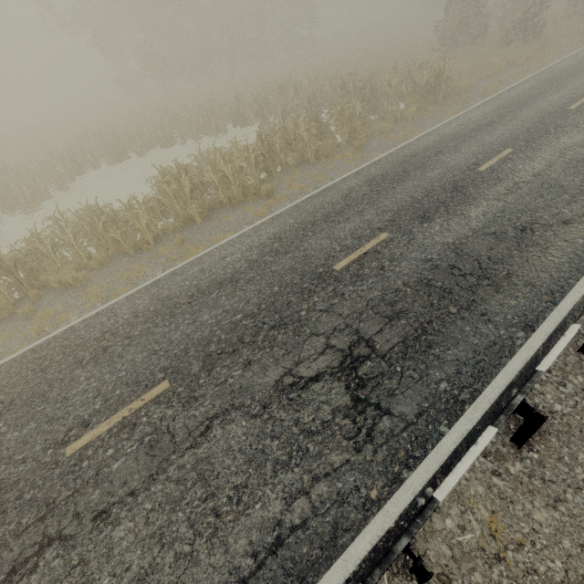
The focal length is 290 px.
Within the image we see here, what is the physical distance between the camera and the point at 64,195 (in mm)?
17781

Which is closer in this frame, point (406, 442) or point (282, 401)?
point (406, 442)

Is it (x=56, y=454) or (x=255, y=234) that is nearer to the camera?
(x=56, y=454)

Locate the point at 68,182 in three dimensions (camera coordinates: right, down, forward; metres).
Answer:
(-13.75, -6.78, 18.00)

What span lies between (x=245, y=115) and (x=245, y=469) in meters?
21.3

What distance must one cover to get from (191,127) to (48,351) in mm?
17509

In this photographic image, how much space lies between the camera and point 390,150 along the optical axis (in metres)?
11.6

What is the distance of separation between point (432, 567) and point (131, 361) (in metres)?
5.60

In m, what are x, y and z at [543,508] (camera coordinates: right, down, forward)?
(2.88, 2.48, 3.34)

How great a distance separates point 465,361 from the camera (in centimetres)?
457

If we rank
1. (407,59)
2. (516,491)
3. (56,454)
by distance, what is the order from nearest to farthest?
(516,491) → (56,454) → (407,59)

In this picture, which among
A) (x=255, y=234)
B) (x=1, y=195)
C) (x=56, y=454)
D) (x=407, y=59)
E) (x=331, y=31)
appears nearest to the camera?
(x=56, y=454)

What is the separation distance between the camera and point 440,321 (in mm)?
5152

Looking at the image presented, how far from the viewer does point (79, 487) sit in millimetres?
4207

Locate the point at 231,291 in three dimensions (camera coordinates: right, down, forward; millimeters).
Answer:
(-1408, -11, 6777)

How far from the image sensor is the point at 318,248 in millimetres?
7332

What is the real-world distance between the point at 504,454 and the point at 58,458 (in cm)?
646

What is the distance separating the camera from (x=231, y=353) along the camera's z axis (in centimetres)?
544

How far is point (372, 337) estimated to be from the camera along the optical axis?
5152 mm

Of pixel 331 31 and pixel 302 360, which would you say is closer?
pixel 302 360
